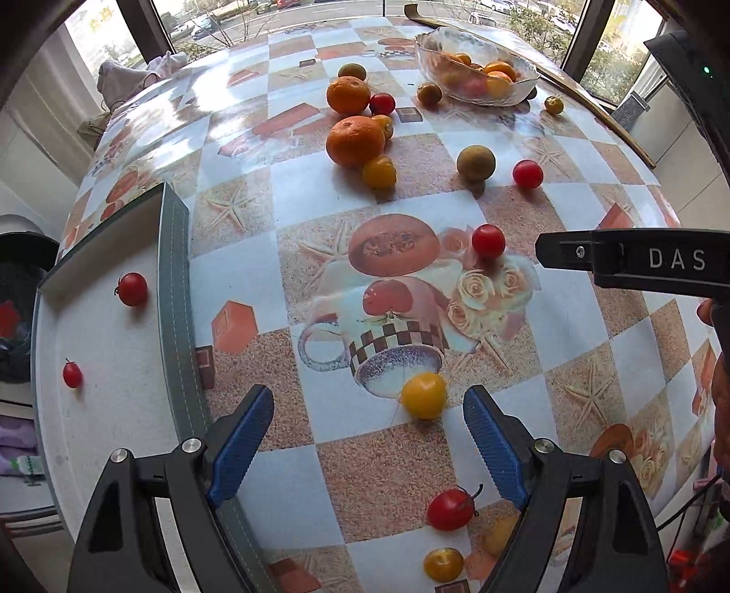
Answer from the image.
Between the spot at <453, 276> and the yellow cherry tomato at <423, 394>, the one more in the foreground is the yellow cherry tomato at <423, 394>.
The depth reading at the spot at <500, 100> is 17.6 cm.
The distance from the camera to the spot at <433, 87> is 18.2 cm.
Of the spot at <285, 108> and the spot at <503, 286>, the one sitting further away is the spot at <285, 108>.
